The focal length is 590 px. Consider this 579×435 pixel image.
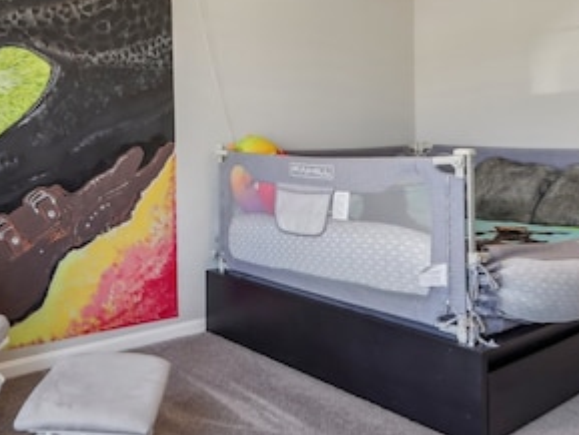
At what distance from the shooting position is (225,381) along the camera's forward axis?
277 cm

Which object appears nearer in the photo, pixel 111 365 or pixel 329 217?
pixel 111 365

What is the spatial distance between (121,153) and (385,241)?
139 cm

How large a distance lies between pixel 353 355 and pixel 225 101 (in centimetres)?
157

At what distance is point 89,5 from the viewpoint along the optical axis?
2.73 metres

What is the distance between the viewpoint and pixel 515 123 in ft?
13.5

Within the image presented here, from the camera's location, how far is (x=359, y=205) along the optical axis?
256 cm

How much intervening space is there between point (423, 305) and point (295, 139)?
5.35 feet

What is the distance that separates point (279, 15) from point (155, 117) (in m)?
1.11

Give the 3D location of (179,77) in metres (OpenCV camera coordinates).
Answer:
(-0.61, -0.78, 3.13)

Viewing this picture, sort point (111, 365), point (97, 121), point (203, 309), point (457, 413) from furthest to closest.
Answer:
1. point (203, 309)
2. point (97, 121)
3. point (457, 413)
4. point (111, 365)

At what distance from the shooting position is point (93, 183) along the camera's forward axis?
9.36ft

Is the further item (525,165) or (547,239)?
(525,165)

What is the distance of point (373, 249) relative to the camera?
8.20 ft

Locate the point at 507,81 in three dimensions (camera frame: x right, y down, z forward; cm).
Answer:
(142, -93, 412)

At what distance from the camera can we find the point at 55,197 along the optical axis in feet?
8.95

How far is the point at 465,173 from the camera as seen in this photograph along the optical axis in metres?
2.22

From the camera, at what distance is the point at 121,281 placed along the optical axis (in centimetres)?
304

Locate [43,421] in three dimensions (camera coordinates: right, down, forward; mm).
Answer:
(-690, 564, 1628)

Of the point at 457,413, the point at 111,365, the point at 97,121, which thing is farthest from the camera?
the point at 97,121

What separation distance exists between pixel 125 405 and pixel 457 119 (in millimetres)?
3405

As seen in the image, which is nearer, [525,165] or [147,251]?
[147,251]

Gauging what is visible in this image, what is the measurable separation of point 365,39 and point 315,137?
850 mm
